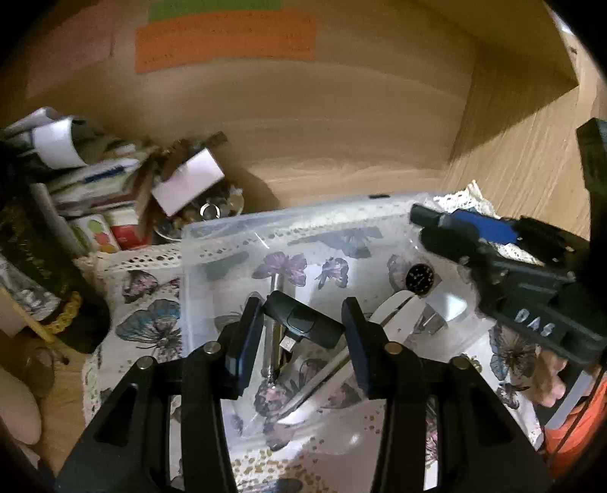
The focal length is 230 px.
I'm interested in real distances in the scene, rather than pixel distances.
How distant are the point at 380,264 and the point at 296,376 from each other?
157mm

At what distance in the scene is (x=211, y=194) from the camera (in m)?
0.233

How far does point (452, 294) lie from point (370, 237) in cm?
13.2

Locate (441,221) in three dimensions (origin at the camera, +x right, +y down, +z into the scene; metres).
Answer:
(0.093, -0.016, 0.138)

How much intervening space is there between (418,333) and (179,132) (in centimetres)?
33.8

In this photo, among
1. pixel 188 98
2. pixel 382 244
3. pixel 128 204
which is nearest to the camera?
pixel 128 204

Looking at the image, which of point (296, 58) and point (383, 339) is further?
point (296, 58)

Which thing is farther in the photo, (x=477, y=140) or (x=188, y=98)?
(x=477, y=140)

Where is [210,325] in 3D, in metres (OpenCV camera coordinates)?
(-0.082, 0.071, 0.185)

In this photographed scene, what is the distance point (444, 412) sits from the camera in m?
0.050

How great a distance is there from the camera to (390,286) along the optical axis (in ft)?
0.775

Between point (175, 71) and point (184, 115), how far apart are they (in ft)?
0.187

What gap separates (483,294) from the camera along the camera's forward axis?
3.25 inches

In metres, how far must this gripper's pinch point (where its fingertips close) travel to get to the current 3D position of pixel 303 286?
0.098

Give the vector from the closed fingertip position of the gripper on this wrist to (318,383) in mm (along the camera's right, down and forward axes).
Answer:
(10, 56, 2)

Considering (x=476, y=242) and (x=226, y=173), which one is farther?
(x=226, y=173)

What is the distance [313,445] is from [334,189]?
1.107 feet

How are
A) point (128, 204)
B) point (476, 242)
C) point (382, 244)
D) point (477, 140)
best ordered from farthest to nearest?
point (477, 140)
point (382, 244)
point (128, 204)
point (476, 242)

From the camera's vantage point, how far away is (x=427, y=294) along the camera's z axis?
0.676 feet

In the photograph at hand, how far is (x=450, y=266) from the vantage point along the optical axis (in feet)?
0.859

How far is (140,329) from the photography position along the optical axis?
0.161 metres

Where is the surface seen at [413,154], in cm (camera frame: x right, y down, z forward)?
(19.6, -16.2, 36.2)

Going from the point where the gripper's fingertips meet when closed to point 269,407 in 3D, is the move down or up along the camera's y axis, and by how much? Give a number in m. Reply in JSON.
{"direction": "down", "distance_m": 0.086}

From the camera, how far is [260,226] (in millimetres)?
199

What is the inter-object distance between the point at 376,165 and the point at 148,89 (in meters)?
0.349

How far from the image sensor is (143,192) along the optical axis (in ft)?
0.581

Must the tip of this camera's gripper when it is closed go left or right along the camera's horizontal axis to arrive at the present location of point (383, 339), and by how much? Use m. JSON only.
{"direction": "right", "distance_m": 0.032}
